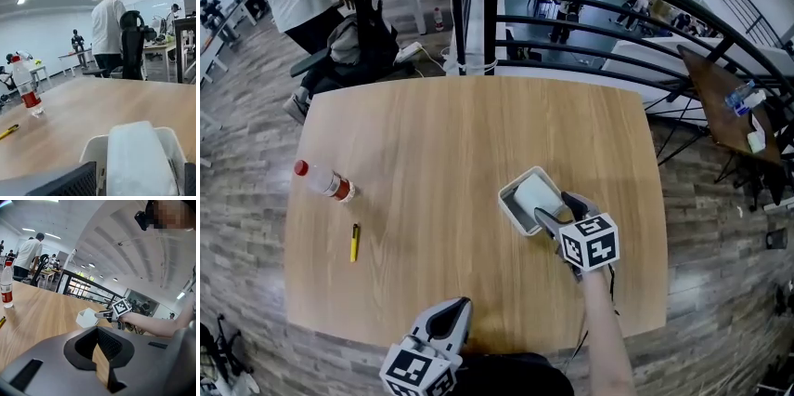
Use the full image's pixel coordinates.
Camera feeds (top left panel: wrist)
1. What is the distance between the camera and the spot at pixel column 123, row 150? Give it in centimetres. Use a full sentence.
The spot at pixel column 123, row 150 appears at a camera distance of 12.3 cm.
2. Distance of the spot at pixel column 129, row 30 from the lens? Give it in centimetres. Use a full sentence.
The depth of the spot at pixel column 129, row 30 is 95.2 cm.
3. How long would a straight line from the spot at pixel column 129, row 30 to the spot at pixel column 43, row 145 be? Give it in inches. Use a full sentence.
Going straight from the spot at pixel column 129, row 30 to the spot at pixel column 43, row 145 covers 37.3 in.
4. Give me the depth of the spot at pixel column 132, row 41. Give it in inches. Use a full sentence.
The range from the camera to the spot at pixel column 132, row 41 is 39.3 in.
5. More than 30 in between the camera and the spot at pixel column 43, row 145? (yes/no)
No
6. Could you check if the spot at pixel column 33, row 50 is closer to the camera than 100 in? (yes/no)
No
